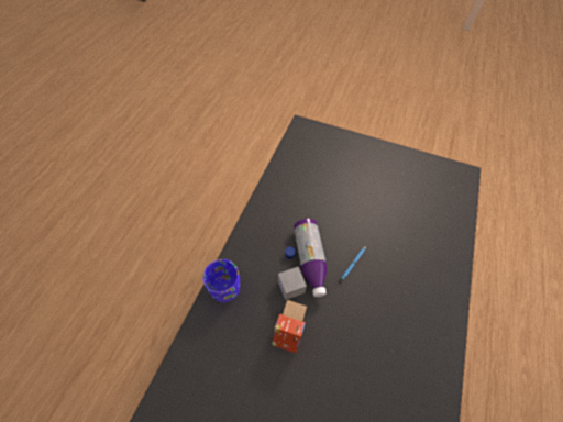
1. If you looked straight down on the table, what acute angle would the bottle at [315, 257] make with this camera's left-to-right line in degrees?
82
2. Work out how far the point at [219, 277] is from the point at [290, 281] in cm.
19.1
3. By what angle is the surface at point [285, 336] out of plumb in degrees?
15
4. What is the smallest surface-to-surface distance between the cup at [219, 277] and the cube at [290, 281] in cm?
9.5
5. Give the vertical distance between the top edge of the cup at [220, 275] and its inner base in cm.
8.4
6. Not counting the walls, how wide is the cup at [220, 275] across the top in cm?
7.8
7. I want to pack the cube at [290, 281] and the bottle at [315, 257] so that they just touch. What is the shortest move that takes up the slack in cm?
0.9
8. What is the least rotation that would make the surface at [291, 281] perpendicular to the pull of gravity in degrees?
0
